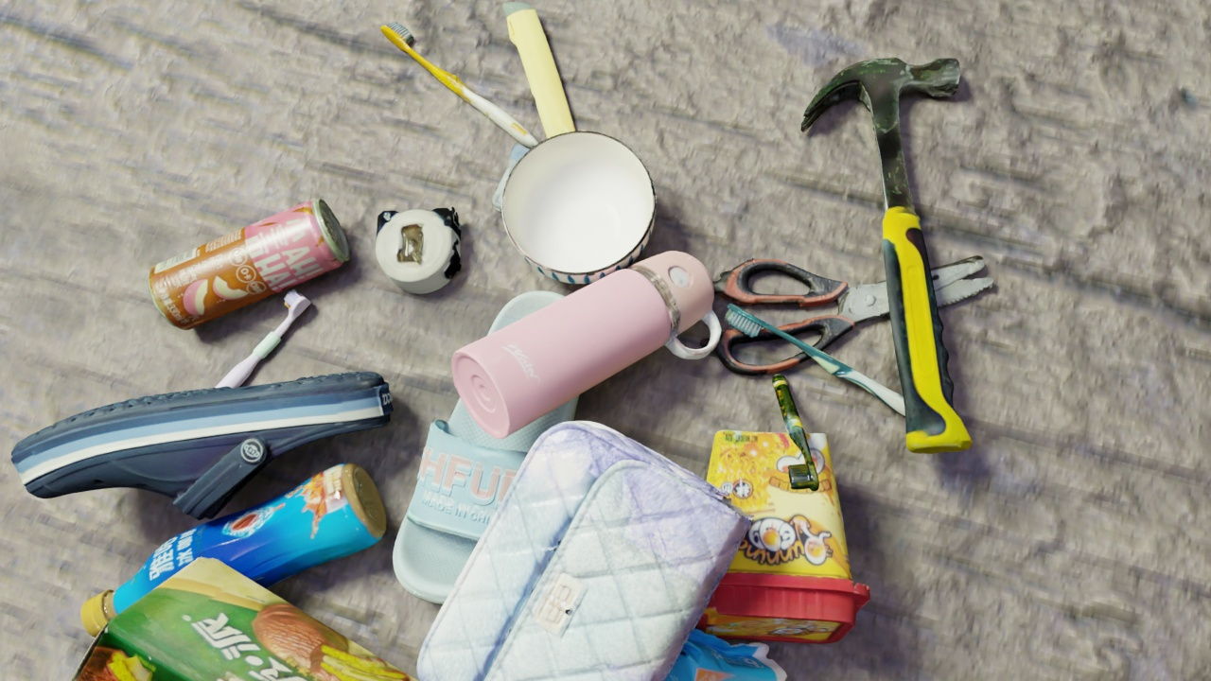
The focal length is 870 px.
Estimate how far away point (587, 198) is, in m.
0.643
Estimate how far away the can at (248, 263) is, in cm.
69.7
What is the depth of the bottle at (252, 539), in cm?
63.0
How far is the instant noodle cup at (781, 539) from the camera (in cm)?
58.5
